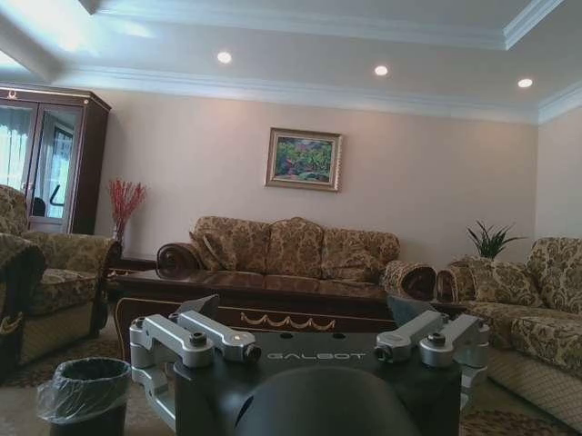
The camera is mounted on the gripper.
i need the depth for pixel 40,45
3.375 m
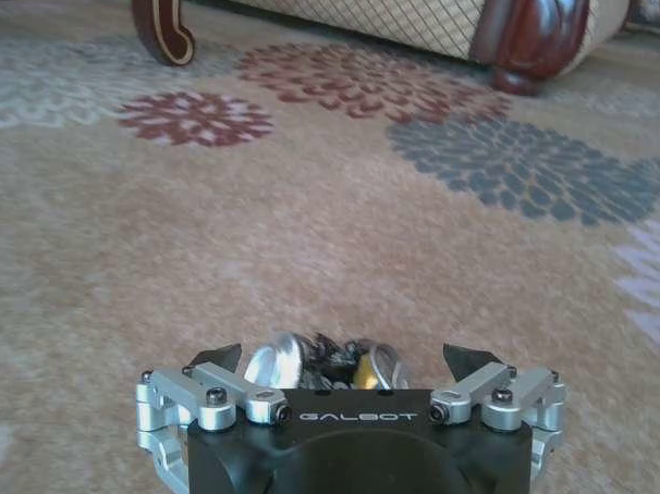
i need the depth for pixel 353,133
0.600 m
